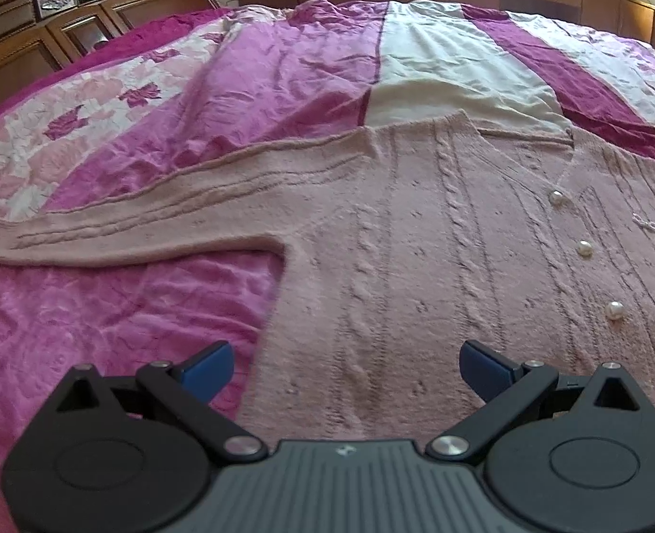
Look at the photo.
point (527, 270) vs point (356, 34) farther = Point (356, 34)
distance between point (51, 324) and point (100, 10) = 46.2in
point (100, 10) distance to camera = 30.1in
